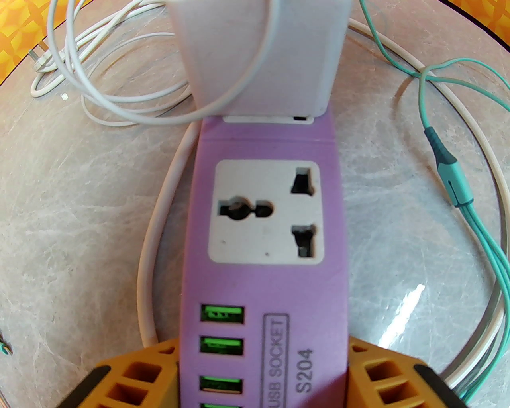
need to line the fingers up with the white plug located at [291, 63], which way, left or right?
Right
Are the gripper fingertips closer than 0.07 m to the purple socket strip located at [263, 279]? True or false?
True
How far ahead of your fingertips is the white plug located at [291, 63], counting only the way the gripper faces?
18 mm
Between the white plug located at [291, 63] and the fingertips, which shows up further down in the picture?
The fingertips
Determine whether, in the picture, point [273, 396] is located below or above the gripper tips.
Below
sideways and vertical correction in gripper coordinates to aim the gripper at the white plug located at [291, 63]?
16 mm to the right, 90 mm up
